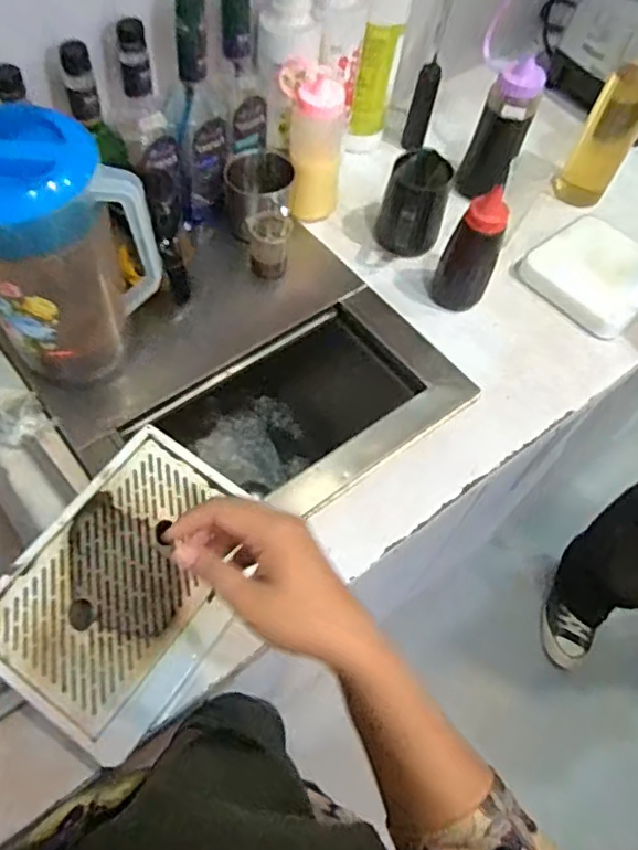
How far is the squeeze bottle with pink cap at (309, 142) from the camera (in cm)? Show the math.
Edge pixels: (311, 63), (322, 220)
Real size ≈ 21.4 cm
Size in pixels = sqrt((322 - 311)^2 + (220 - 63)^2) = 157 px
Focal length ≈ 640 px
Depth = focal length * real size / size in pixels = 640 * 21.4 / 157 = 87.2 cm
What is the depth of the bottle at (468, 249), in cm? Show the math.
Edge pixels: (501, 186), (447, 310)
Real size ≈ 17.1 cm
Size in pixels = sqrt((501 - 447)^2 + (310 - 186)^2) = 135 px
Depth = focal length * real size / size in pixels = 640 * 17.1 / 135 = 81.1 cm
